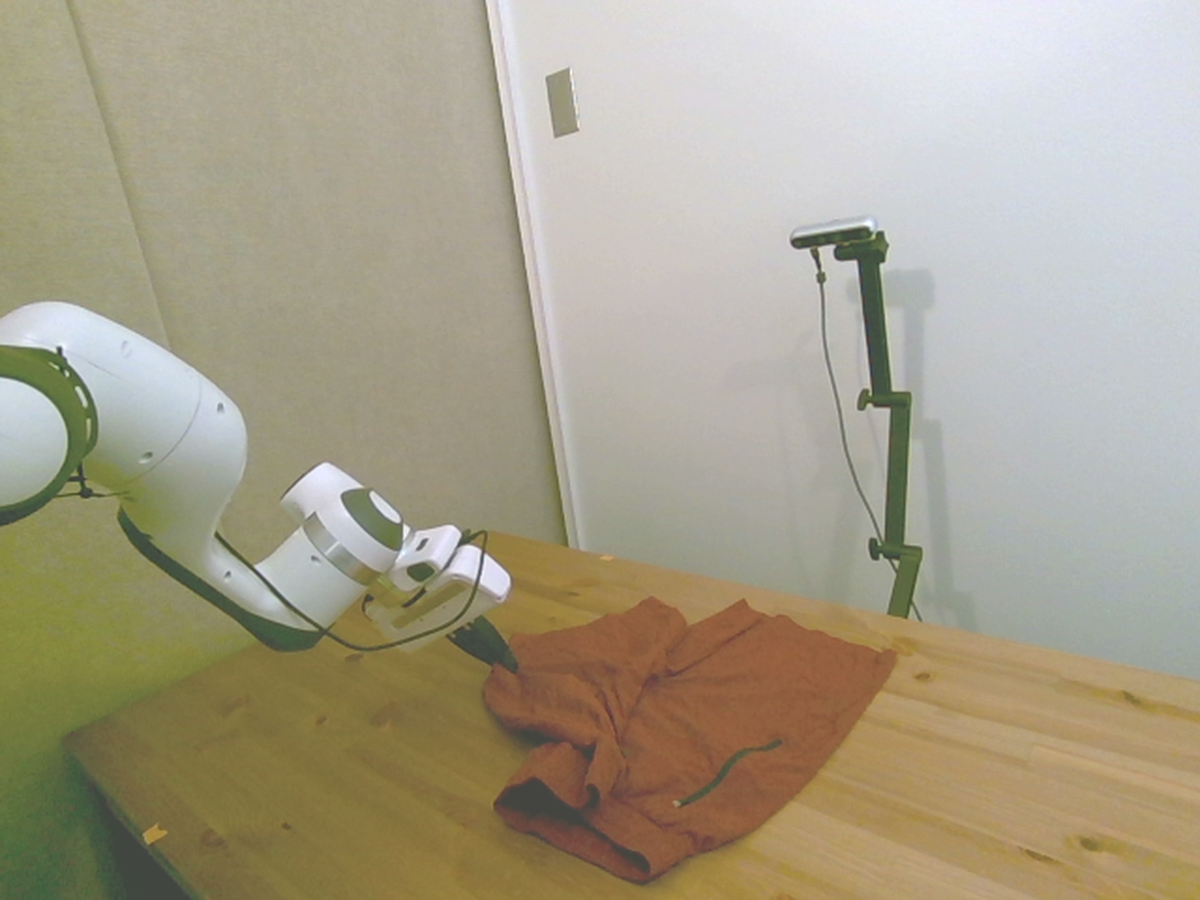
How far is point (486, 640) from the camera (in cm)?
90.8
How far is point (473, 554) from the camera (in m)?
0.854
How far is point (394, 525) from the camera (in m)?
0.769
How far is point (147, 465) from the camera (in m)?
0.536
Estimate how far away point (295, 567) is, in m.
0.733
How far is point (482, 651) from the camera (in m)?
0.923
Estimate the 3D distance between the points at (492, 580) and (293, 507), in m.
0.232
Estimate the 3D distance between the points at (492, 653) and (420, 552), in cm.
17.0
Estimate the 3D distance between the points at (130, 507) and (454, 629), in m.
0.420
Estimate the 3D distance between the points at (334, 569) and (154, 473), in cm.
22.5
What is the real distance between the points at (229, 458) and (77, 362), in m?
0.130
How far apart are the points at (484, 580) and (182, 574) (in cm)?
30.8
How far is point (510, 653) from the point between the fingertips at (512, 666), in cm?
2.1
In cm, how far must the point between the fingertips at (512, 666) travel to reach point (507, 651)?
2.7
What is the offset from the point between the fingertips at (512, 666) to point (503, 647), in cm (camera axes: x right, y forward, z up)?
-1.0, -1.6, 2.8
